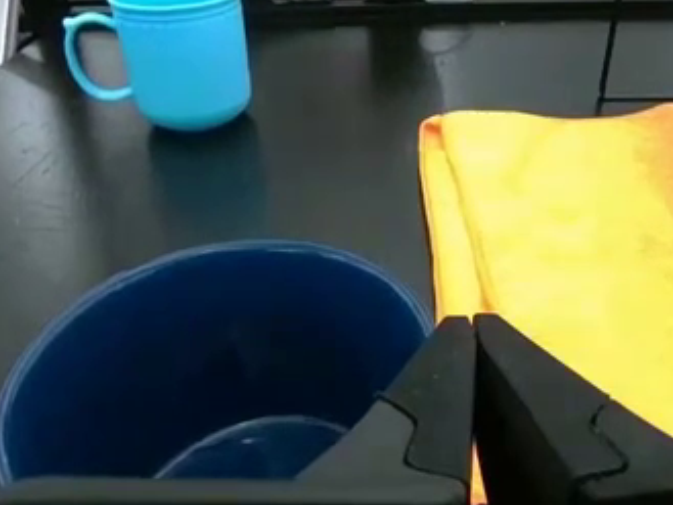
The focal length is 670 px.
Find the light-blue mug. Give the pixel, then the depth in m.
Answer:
(183,50), 0.444 m

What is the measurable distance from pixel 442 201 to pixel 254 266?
0.185 m

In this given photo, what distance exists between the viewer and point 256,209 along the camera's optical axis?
1.309ft

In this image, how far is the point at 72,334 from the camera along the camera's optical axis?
0.627 feet

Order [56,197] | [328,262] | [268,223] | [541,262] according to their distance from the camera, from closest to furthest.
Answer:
[328,262]
[541,262]
[268,223]
[56,197]

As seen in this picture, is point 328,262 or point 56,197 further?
point 56,197

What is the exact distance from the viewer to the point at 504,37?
0.622 meters

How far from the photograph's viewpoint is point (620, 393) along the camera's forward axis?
25.4 centimetres

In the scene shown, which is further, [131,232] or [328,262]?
[131,232]

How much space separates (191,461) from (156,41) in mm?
296

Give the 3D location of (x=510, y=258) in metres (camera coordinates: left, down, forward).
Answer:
(-0.089, 0.003, 0.328)

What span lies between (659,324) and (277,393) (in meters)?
0.171

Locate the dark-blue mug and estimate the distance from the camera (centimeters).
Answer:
(215, 364), 23.7 centimeters

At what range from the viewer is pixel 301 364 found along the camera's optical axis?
24.3 cm

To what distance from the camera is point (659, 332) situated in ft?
0.913

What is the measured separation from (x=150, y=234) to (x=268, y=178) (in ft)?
0.274

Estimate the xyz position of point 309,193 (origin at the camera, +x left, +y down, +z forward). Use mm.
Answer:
(15, -37, 410)

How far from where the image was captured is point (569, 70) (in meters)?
0.544

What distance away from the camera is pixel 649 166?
1.282ft
